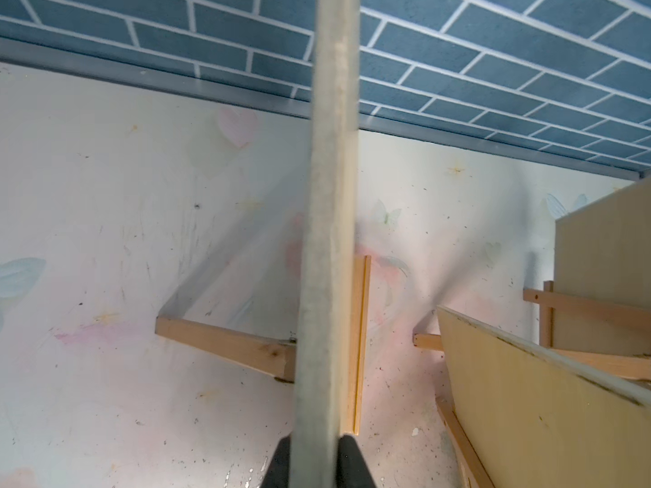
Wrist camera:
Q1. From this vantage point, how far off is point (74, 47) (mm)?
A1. Somewhere near 355 mm.

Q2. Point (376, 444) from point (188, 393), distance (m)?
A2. My estimate is 0.253 m.

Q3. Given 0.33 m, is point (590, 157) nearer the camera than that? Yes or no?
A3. No.

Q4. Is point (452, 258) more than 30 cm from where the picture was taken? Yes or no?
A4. Yes.

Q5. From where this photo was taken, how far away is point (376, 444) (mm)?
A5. Approximately 392 mm.

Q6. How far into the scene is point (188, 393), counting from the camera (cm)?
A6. Point (188, 393) sits about 32.5 cm away.

